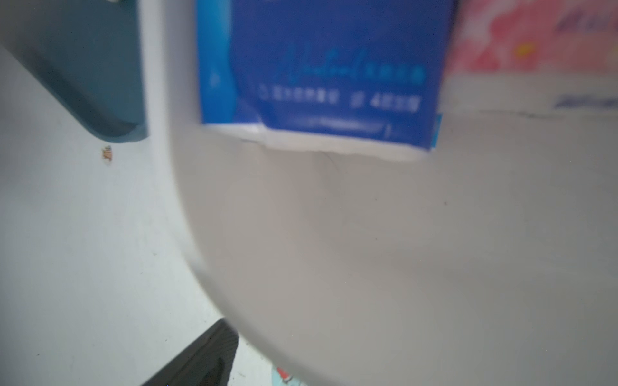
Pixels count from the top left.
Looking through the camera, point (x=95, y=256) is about 156mm away.
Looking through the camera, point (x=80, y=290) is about 167mm away.
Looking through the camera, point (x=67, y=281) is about 169mm away.
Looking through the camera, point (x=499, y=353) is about 68mm away.
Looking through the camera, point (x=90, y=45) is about 120mm away.
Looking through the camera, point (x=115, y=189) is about 141mm away.
